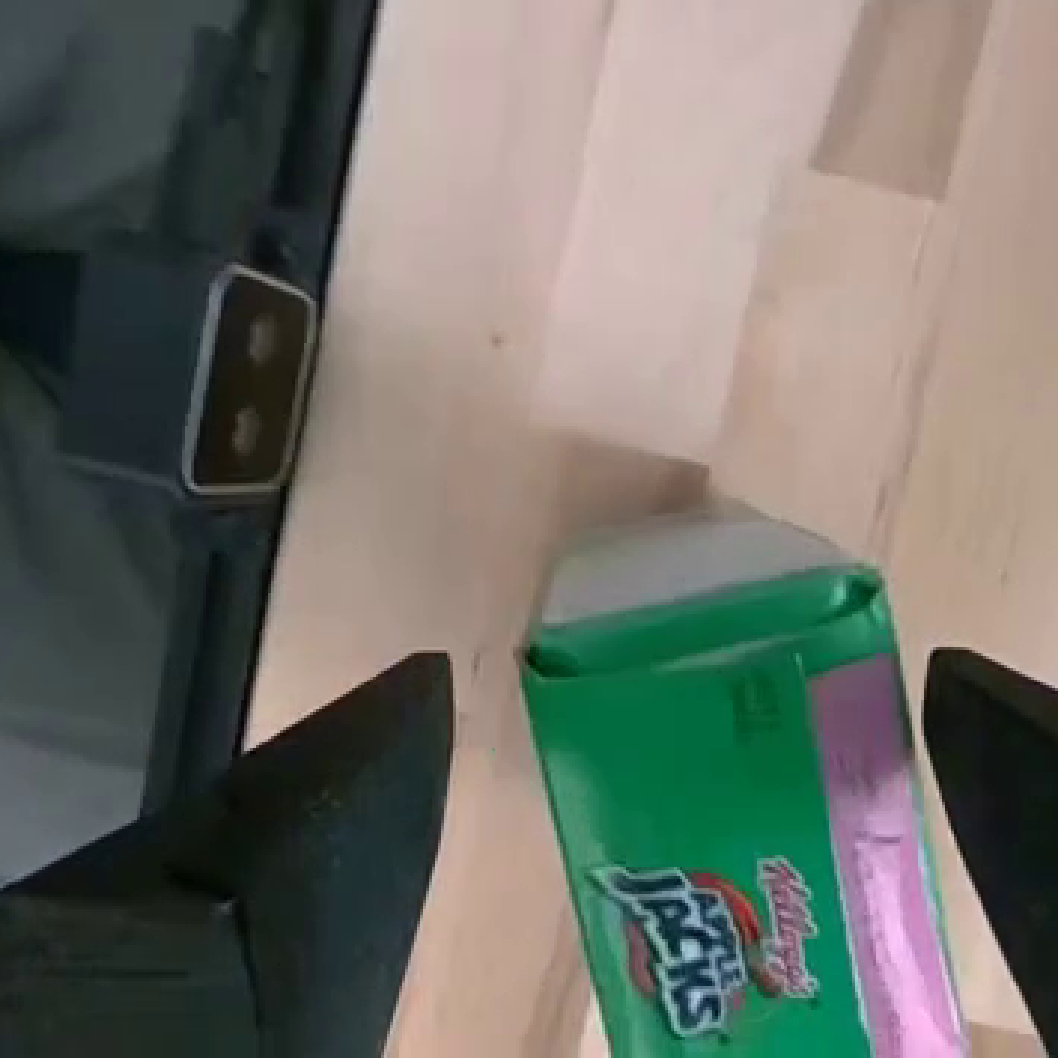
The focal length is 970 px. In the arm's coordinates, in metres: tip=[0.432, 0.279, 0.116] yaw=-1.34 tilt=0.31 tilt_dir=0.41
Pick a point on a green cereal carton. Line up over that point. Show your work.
Green cereal carton: pixel (713, 669)
Where the gripper would land: (702, 689)
Error right in the picture ≈ 0.001 m
Error up in the picture ≈ 0.003 m
Picture right, in the arm's axes = (cos(yaw), sin(yaw)) = (cos(-1.34), sin(-1.34)) = (0.229, -0.973)
Picture up, in the arm's axes = (-sin(yaw), cos(yaw)) = (0.973, 0.229)
Move = error right * picture right + error up * picture up = 0.001 * (0.229, -0.973) + 0.003 * (0.973, 0.229) = (0.003, 0.000) m
Target = tip + move = (0.432, 0.279) + (0.003, 0.000) = (0.435, 0.279) m
Distance to move = sqrt(0.003^2 + 0.000^2) = 0.003 m
Already lined up (within 0.02 m)? 0.003 < 0.02, so yes
